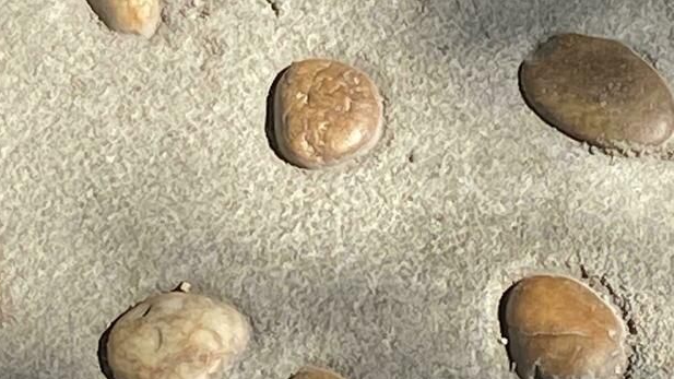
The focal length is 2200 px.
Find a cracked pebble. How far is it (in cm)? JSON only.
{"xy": [175, 345], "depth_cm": 70.6}
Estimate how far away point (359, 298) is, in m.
0.73
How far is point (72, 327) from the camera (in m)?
0.72
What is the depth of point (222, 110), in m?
0.75
